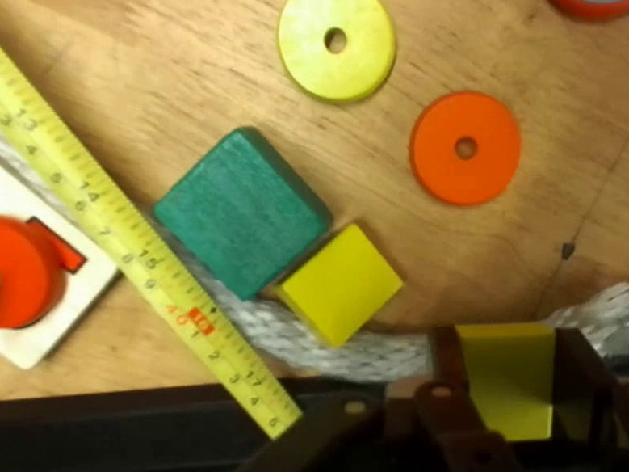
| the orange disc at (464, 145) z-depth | 0.199 m |
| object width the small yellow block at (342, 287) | 0.034 m |
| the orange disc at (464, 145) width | 0.036 m |
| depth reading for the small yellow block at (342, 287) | 0.194 m |
